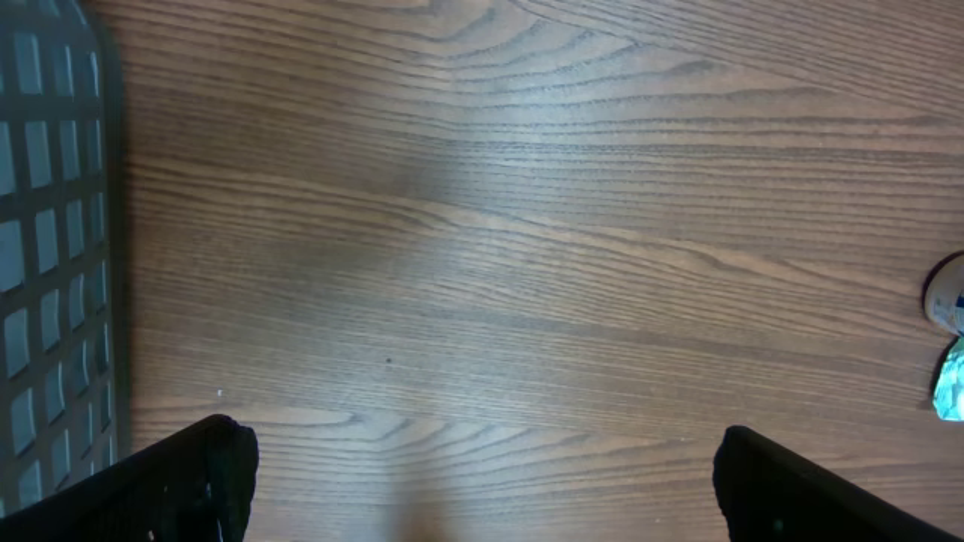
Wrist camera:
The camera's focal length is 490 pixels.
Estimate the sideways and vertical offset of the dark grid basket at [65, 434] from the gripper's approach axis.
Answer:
203 millimeters to the left / 102 millimeters down
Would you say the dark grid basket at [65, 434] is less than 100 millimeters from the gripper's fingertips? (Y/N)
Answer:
N
